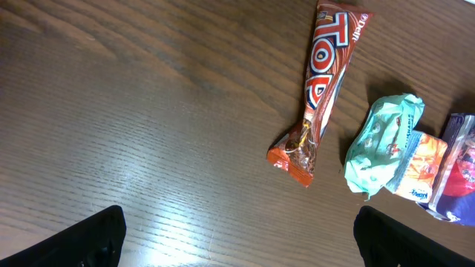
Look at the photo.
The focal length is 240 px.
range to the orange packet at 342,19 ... 215 mm.
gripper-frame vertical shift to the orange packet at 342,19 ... Up: 70 mm.
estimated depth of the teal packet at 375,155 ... 241 mm.
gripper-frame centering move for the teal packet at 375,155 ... Right: 137 mm / down: 53 mm.
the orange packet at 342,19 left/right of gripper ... Right.
